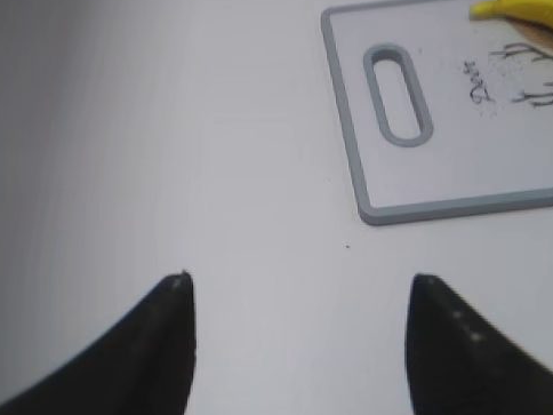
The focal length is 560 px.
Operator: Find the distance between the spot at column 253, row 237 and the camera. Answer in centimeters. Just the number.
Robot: 38.8
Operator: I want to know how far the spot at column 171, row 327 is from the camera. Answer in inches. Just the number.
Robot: 4.0
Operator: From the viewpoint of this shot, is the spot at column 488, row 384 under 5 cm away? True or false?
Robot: False.
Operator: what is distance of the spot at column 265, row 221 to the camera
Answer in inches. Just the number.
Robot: 15.5
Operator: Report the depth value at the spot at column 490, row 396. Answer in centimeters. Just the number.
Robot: 7.6
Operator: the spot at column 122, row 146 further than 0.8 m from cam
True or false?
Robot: False.
